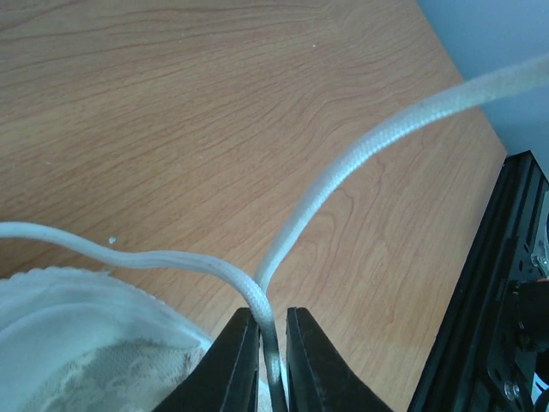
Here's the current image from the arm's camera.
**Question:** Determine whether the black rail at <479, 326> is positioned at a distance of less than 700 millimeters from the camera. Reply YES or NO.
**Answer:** YES

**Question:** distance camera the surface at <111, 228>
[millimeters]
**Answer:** 158 millimeters.

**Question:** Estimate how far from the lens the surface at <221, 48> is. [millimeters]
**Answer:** About 231 millimeters.

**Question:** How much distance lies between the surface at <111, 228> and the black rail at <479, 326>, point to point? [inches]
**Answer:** I get 12.8 inches.

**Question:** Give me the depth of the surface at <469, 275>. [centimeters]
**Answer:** I'd say 33.2 centimeters.

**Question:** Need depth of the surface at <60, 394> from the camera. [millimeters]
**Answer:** 93 millimeters or so.

